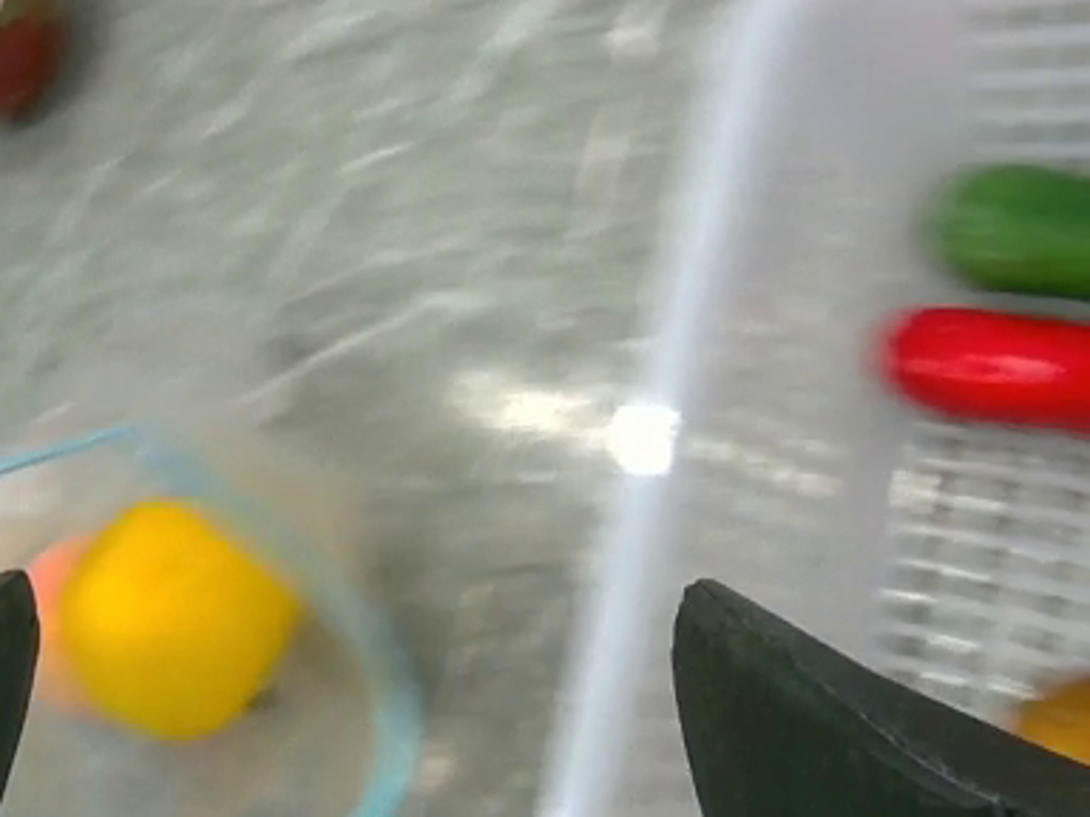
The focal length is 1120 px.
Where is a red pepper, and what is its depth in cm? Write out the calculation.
Location: (966, 361)
Endpoints: (1073, 429), (1085, 325)
Size in pixels = sqrt((1085 - 1073)^2 + (429 - 325)^2) = 105 px
True size: about 2.6 cm
Depth = focal length * true size / size in pixels = 1120 * 2.6 / 105 = 27.7 cm
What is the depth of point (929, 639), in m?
0.309
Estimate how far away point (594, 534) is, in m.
0.372
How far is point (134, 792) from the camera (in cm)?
46.6
